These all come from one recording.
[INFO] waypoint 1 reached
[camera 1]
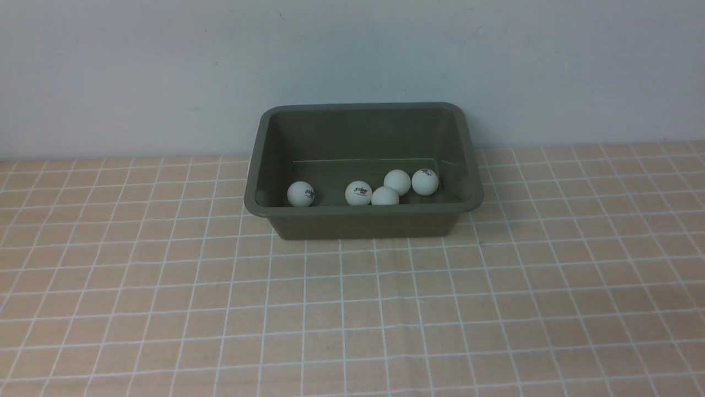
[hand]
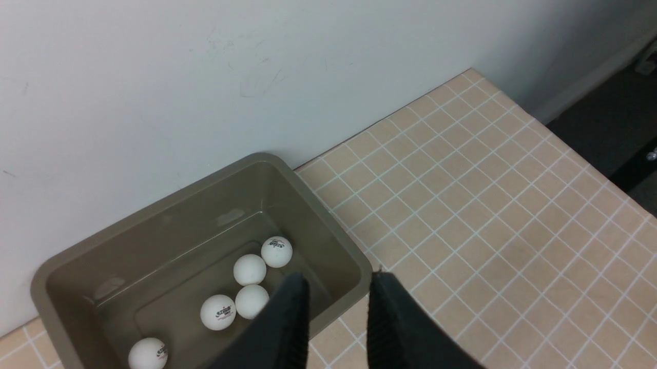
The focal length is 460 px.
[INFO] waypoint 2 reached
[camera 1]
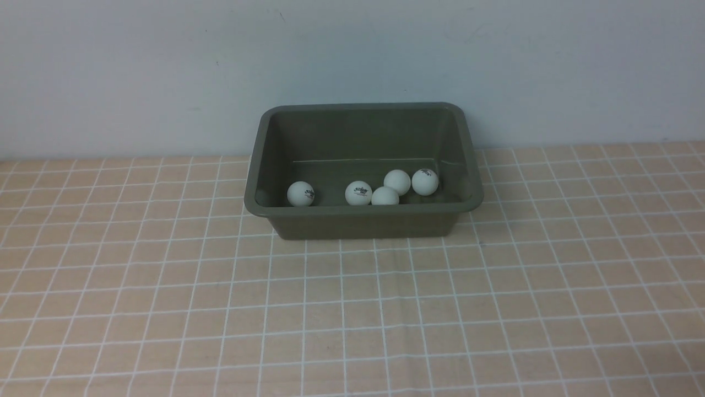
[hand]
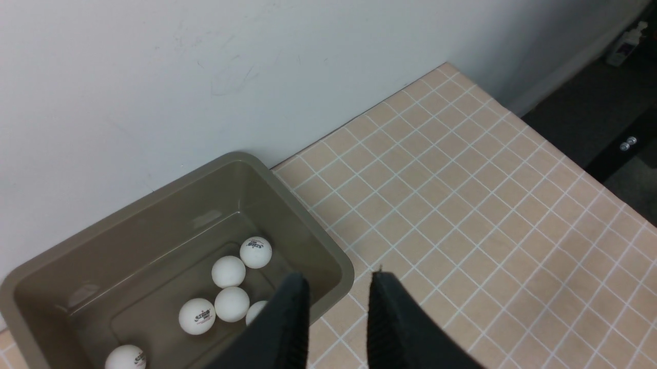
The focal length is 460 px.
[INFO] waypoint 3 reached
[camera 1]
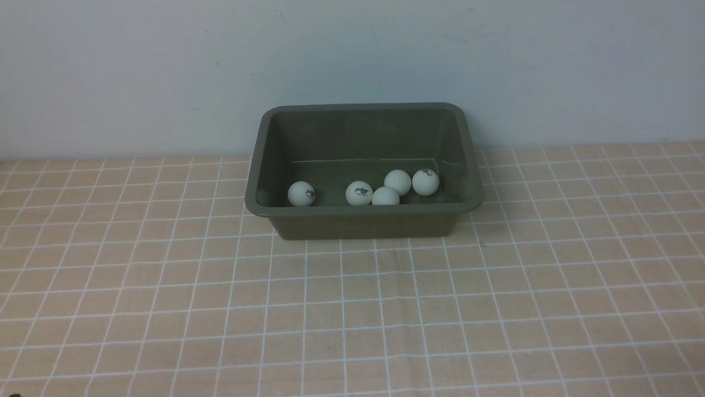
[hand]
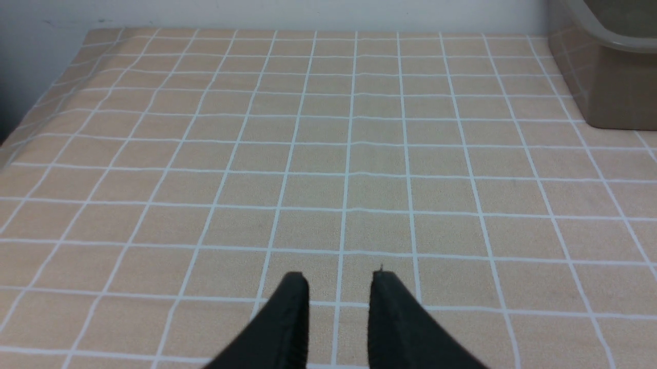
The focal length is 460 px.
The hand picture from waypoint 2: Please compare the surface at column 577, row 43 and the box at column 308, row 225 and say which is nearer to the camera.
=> Comparing the surface at column 577, row 43 and the box at column 308, row 225, the smaller distance from the camera belongs to the box at column 308, row 225.
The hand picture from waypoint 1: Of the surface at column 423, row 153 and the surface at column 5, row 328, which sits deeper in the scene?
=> Of the surface at column 423, row 153 and the surface at column 5, row 328, the one farther from the camera is the surface at column 423, row 153.
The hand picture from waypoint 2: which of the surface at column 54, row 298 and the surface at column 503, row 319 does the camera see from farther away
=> For the surface at column 54, row 298 versus the surface at column 503, row 319, the deeper object is the surface at column 503, row 319.
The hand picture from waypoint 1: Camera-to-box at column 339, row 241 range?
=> The camera is separated from the box at column 339, row 241 by 537 mm.
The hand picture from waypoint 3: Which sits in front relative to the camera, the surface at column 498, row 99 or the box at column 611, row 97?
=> Of the box at column 611, row 97 and the surface at column 498, row 99, the one nearer the lens is the box at column 611, row 97.
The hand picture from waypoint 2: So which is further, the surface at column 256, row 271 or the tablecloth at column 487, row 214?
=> Of the surface at column 256, row 271 and the tablecloth at column 487, row 214, the more distant from the viewpoint is the tablecloth at column 487, row 214.
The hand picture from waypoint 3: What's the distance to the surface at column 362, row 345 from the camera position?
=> In camera coordinates, the surface at column 362, row 345 has a depth of 255 mm.
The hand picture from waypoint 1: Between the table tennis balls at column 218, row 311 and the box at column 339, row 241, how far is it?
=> Measured in 3D, the distance from the box at column 339, row 241 to the table tennis balls at column 218, row 311 is 159 mm.
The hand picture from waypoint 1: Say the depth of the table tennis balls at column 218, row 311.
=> By my estimate, the table tennis balls at column 218, row 311 are 529 mm from the camera.
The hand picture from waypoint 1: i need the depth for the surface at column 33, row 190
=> From the lens, the surface at column 33, row 190 is about 406 mm away.
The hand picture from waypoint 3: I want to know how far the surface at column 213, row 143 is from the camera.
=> Looking through the camera, the surface at column 213, row 143 is about 393 mm away.
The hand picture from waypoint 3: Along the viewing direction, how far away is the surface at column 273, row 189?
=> The surface at column 273, row 189 lies at roughly 349 mm from the camera.
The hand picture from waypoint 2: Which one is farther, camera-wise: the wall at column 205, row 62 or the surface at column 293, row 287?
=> Comparing the surface at column 293, row 287 and the wall at column 205, row 62, the more distant object is the wall at column 205, row 62.
